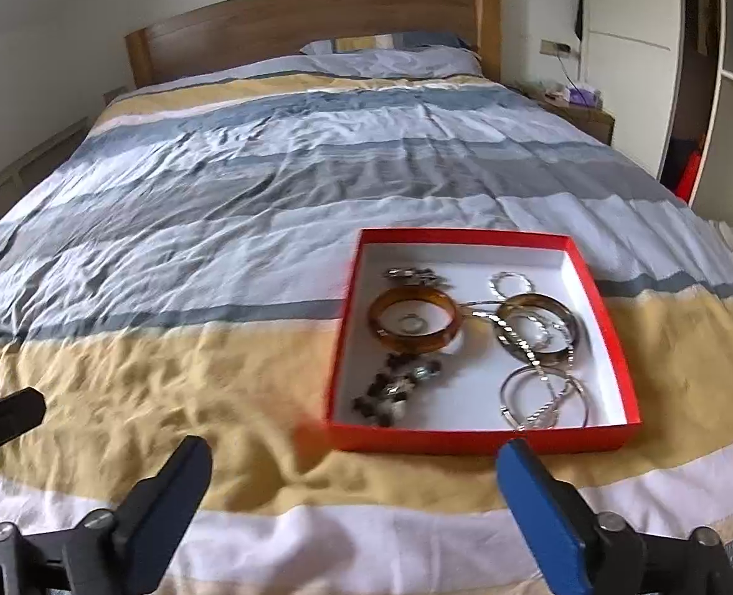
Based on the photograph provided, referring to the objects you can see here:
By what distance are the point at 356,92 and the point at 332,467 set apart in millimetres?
1199

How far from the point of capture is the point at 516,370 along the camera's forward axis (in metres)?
0.267

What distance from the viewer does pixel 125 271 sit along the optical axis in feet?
1.331

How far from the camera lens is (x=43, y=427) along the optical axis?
230 millimetres

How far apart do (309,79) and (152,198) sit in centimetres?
99.0

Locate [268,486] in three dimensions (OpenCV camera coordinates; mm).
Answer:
(-61, 117, 214)

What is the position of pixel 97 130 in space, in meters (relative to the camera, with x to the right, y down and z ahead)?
(-1.088, -0.725, 1.188)

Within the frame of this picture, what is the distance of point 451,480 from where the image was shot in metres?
0.205

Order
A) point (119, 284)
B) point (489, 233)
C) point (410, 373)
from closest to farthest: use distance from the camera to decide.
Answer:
point (410, 373), point (489, 233), point (119, 284)

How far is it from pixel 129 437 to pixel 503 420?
0.880 ft

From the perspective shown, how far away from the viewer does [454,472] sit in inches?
8.22

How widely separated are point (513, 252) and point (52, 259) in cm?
64.7

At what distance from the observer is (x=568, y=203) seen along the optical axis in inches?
17.37

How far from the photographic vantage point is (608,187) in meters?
0.484

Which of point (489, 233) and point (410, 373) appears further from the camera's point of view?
point (489, 233)

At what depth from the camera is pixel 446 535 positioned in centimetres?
17.6

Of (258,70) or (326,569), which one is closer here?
(326,569)

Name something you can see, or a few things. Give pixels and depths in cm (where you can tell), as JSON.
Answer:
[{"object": "red box", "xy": [477, 437], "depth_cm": 20.1}, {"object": "amber bangle", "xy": [416, 319]}, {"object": "striped duvet", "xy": [221, 259], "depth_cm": 40.5}, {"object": "beaded bracelet", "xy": [397, 387]}]
